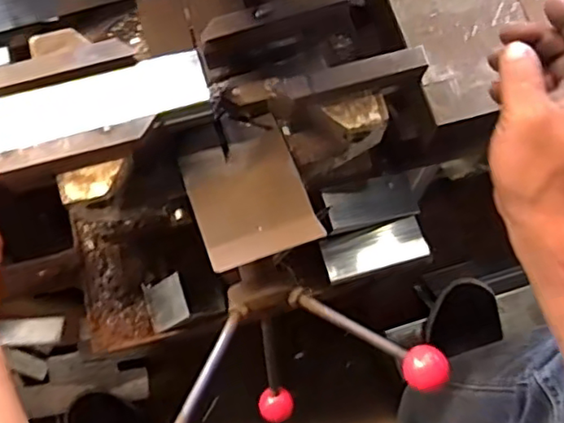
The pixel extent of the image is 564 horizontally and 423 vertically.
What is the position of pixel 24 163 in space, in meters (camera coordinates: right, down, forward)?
(-0.202, -0.038, 0.472)

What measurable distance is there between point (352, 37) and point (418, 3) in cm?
16.8

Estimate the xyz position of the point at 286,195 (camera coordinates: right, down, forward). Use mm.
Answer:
(3, -13, 513)

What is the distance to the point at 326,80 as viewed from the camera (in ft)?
1.61

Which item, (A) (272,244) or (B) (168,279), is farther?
(B) (168,279)

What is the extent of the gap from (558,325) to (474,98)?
0.23 m

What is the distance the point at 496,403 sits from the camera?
1.980 ft

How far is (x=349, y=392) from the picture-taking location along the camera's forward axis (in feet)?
3.03

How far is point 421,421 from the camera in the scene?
0.77 m

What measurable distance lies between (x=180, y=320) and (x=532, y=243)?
14.51 inches

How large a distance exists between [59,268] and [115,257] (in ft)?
0.20

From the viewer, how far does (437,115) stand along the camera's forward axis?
0.54m

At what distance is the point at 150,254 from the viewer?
2.144 feet

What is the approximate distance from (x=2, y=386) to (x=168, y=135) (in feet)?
0.79

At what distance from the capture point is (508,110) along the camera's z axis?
0.38 metres

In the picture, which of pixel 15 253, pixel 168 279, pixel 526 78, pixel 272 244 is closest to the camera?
pixel 526 78

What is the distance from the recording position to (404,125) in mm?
685

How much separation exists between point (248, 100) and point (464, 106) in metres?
0.19

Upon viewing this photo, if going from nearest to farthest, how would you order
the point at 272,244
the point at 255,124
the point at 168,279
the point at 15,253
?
1. the point at 272,244
2. the point at 255,124
3. the point at 168,279
4. the point at 15,253

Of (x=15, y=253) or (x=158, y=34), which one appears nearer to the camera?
(x=158, y=34)

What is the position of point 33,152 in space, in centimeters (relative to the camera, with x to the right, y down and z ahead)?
(-19.4, -4.6, 47.1)

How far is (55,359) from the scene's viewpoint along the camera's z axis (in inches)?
35.94
